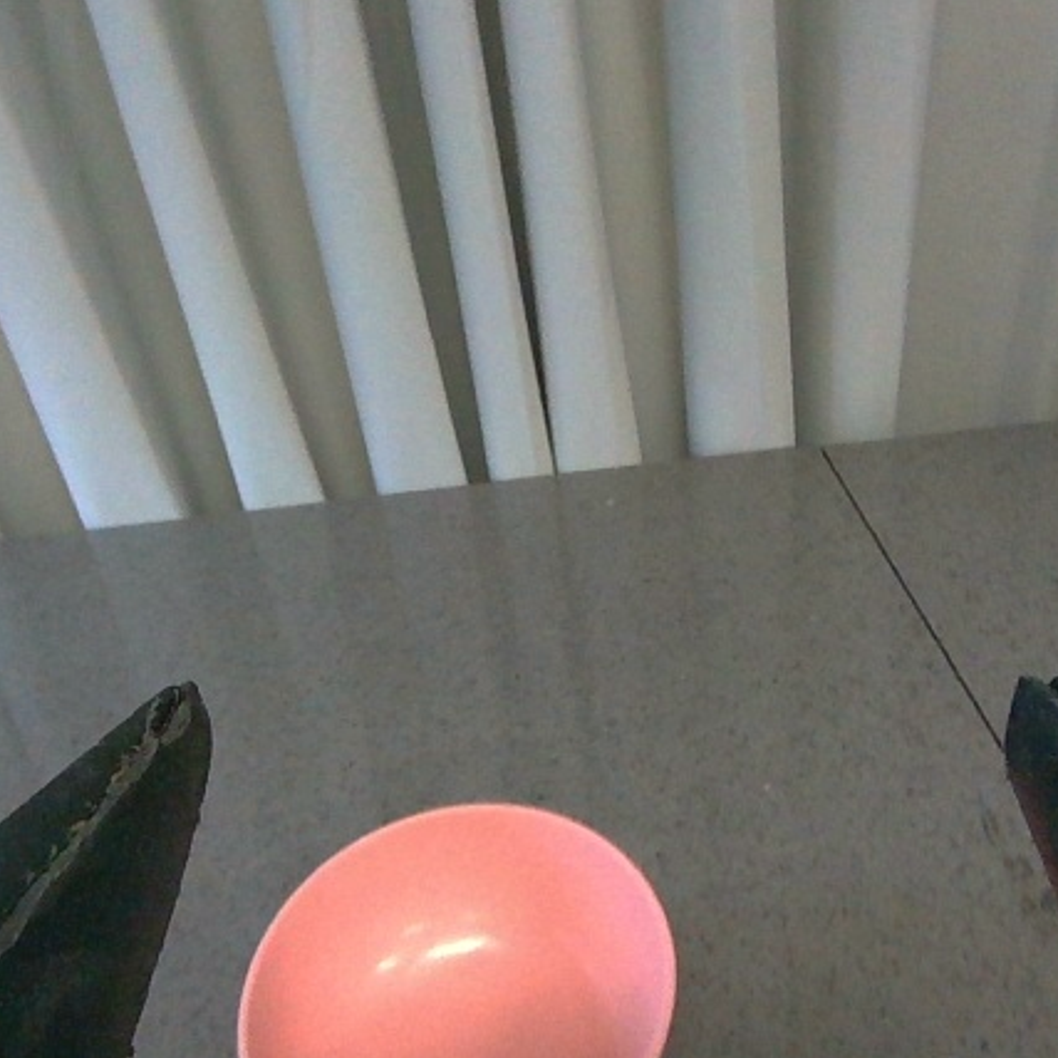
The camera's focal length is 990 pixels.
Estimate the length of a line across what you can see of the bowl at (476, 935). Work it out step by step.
True span ≈ 13.3 cm
Edge pixels: (266, 934), (670, 934)
Span in the image = 670 - 266 = 404 px
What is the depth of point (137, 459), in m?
0.714
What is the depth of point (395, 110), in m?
0.604
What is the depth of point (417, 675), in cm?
52.3
